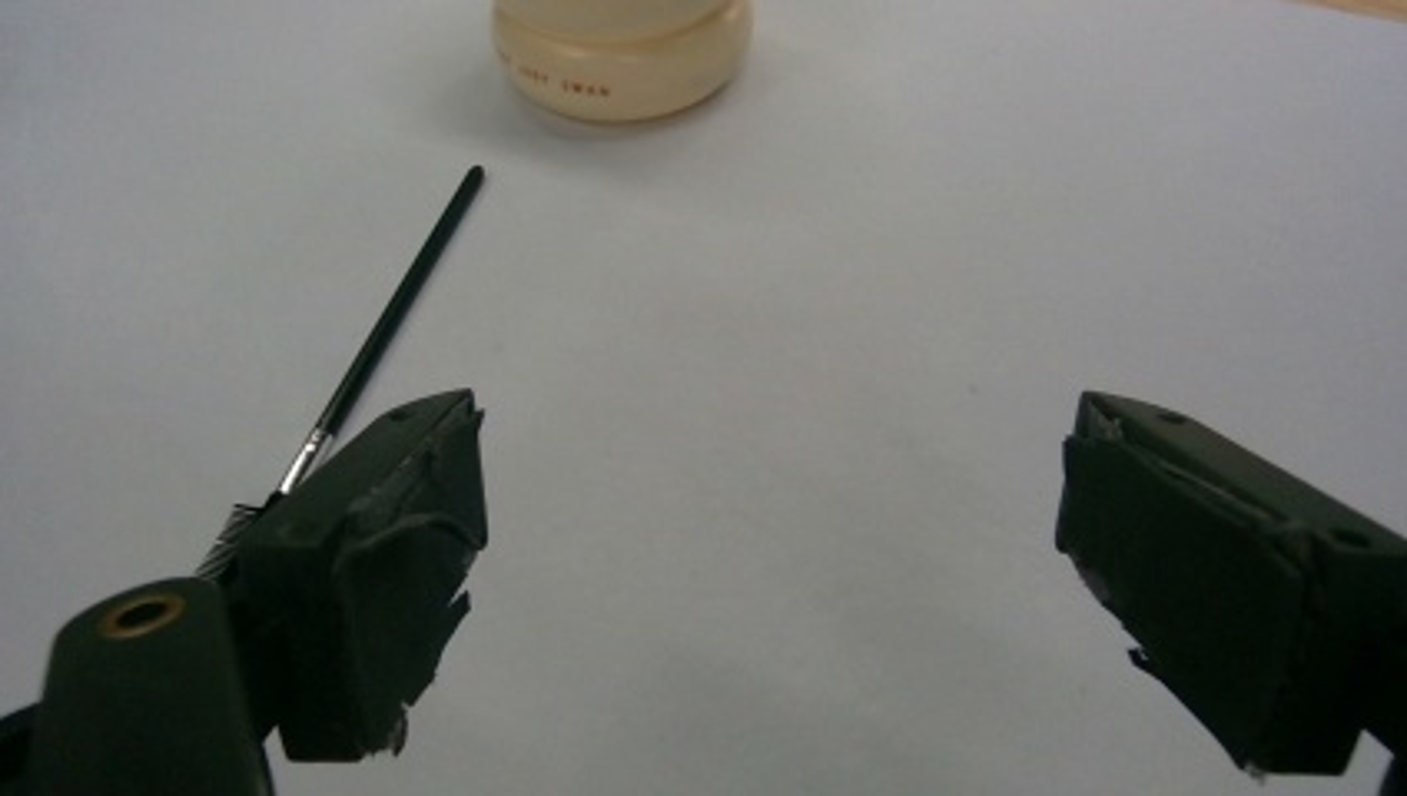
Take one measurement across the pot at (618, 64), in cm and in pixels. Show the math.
Real span ≈ 8.9 cm
Edge pixels: (502, 63), (741, 63)
Span in the image = 741 − 502 = 239 px
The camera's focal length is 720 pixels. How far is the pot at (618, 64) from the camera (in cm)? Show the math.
Depth = focal length × real span ÷ span in the image = 720 × 8.9 ÷ 239 = 26.8 cm
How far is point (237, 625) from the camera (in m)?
0.065
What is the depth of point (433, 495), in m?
0.081
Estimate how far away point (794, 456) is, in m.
0.197
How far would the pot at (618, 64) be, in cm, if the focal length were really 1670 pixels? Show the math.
Depth = focal length × real span ÷ span in the image = 1670 × 8.9 ÷ 239 = 62.2 cm
